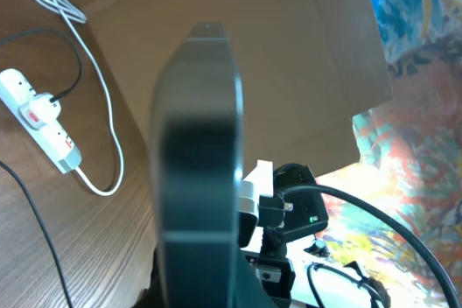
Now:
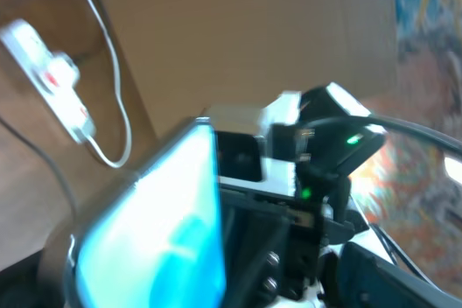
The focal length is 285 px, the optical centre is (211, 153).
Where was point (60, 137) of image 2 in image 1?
[46, 169]
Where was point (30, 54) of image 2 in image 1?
[15, 96]
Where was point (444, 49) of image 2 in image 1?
[456, 55]
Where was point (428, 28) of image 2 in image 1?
[435, 37]
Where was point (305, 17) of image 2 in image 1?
[287, 39]
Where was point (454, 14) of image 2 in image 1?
out of view
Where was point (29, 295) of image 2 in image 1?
on the gripper
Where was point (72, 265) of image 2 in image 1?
moved
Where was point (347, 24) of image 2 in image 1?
[330, 41]
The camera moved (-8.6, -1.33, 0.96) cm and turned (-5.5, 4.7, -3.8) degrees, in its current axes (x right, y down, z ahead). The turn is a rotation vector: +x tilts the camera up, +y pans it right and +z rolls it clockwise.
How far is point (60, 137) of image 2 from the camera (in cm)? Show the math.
Match in image 1: (46, 169)
Lens distortion: small
Without the rotation = (46, 169) rotated by (5.5, -4.7, 3.8) degrees = (13, 129)
Disparity in x = 13 − 60 = -47 px
Pixels from centre = 13 − 211 = -198 px
Depth = (focal length × move right − pixels from centre × move ahead) ÷ disparity = (285 × (-8.6) − (-198) × 0.96) ÷ (-47) = (-2451 − (-190.08)) ÷ (-47) = -2260.92 ÷ (-47) = 48.1 cm
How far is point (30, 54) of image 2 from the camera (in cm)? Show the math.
Match in image 1: (15, 96)
Lens distortion: small
Without the rotation = (15, 96) rotated by (5.5, -4.7, 3.8) degrees = (-22, 47)
Disparity in x = -22 − 30 = -52 px
Pixels from centre = -22 − 211 = -233 px
Depth = (focal length × move right − pixels from centre × move ahead) ÷ disparity = (285 × (-8.6) − (-233) × 0.96) ÷ (-52) = (-2451 − (-223.68)) ÷ (-52) = -2227.32 ÷ (-52) = 42.8 cm
